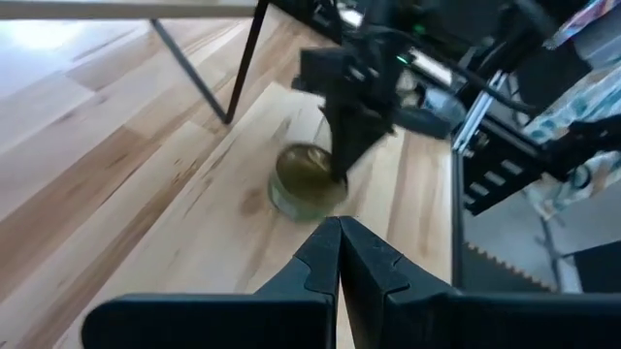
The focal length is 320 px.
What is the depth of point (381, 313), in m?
0.061
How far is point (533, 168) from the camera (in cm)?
63.9
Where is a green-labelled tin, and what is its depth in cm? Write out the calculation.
Position in the image: (305, 193)
Edge pixels: (278, 156), (332, 209)
Apparent size = √((332 − 278)² + (209 − 156)²) = 76 px
Physical size ≈ 7.9 cm
Depth = focal length × physical size / apparent size = 320 × 7.9 / 76 = 33.3 cm
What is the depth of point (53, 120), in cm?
28.8
